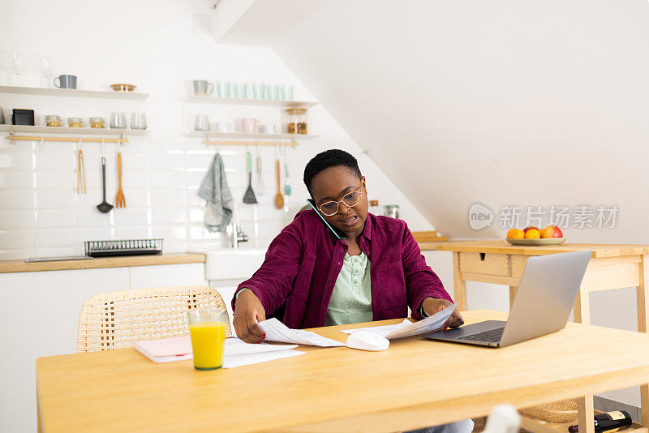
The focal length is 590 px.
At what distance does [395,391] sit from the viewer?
0.89 metres

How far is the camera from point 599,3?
6.72 ft

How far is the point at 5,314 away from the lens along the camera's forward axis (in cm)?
272

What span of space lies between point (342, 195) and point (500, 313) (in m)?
0.55

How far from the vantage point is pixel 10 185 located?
10.8ft

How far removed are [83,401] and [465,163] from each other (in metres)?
2.81

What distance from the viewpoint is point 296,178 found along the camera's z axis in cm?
396

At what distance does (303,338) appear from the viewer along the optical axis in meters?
1.25

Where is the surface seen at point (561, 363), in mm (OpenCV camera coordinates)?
(410, 254, 1026)

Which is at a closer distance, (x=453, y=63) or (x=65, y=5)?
(x=453, y=63)

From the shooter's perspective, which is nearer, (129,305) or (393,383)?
(393,383)

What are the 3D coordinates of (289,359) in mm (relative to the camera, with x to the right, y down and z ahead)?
(-67, 273, 1133)

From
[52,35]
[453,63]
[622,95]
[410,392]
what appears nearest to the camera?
[410,392]

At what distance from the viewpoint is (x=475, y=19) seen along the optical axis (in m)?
2.54

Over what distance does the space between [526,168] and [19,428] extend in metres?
2.73

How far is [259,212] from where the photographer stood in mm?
3869

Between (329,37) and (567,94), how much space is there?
1405mm

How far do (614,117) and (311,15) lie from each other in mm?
1716

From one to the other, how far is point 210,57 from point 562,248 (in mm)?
2428

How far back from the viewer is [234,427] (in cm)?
75

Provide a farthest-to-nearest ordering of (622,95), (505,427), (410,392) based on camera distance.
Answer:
(622,95)
(410,392)
(505,427)

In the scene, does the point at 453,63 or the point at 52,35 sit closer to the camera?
the point at 453,63

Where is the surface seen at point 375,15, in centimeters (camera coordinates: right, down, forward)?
(25, -99, 294)
